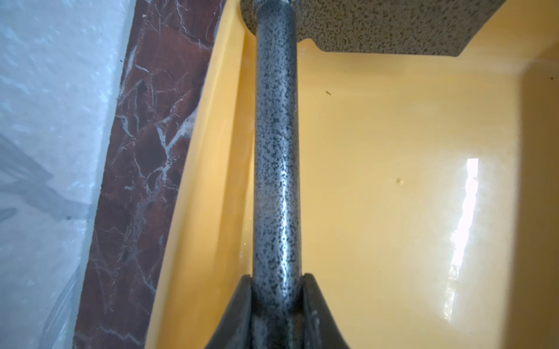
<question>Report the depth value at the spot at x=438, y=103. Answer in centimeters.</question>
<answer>It's 14.3 centimeters away.</answer>
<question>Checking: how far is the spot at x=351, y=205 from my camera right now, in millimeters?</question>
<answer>It's about 148 millimeters away.</answer>
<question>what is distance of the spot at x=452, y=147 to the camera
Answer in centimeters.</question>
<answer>Close to 13.8 centimeters.</answer>
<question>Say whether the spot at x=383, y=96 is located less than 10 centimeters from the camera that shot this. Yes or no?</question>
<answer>No.</answer>
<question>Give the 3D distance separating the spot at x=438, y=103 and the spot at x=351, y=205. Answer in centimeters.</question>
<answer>Roughly 9.4 centimeters in a straight line.</answer>
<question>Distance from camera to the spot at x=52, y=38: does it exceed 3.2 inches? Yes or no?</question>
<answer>Yes.</answer>
